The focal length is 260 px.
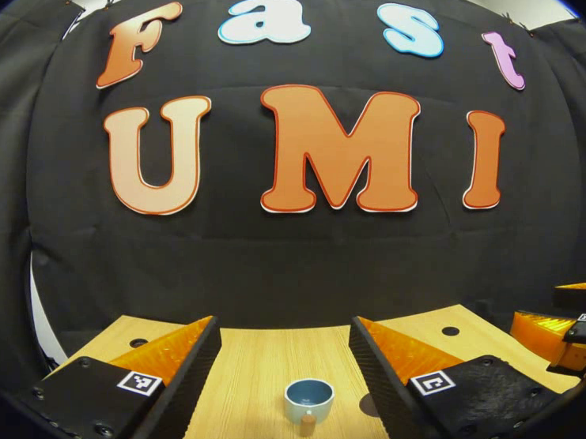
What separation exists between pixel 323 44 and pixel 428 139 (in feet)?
1.263

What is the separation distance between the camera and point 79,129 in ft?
1.535

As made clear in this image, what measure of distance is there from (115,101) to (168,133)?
25.7 cm

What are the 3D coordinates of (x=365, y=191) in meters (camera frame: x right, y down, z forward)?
(0.146, -0.063, 0.484)

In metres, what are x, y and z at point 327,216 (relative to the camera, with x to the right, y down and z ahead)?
(0.069, -0.006, 0.493)

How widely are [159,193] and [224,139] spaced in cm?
18.8

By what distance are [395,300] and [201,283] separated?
18.01 inches

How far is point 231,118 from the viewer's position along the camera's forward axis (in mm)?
456

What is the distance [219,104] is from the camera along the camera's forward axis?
0.455m

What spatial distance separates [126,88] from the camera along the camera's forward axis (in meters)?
0.484

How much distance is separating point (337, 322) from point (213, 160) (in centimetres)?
50.1

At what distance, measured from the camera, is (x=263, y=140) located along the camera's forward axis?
46.6 cm

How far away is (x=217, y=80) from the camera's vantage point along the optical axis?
49.1 cm

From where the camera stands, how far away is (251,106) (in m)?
0.458

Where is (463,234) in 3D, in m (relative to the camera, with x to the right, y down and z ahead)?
(0.420, 0.047, 0.516)

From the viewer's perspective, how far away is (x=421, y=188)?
494 millimetres

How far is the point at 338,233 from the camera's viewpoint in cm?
50.0

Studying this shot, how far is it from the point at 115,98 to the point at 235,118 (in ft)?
1.293
